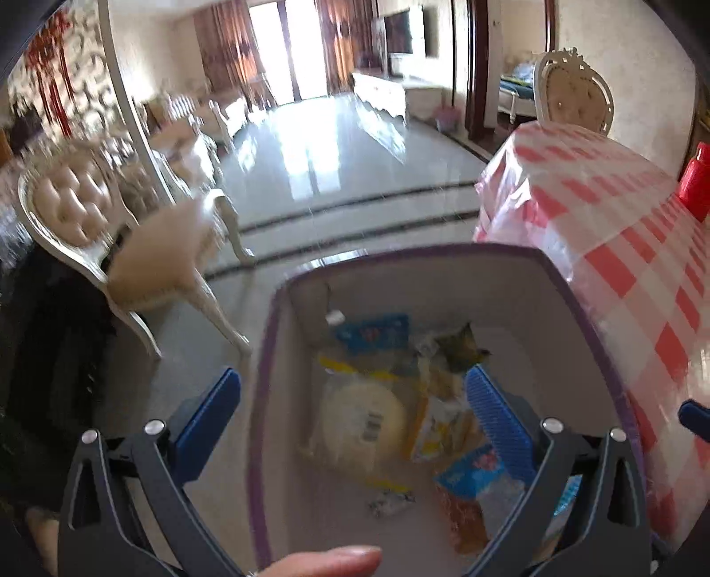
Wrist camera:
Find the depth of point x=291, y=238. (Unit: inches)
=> 57
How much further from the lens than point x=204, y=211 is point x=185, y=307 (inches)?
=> 11
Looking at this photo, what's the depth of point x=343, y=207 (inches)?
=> 63
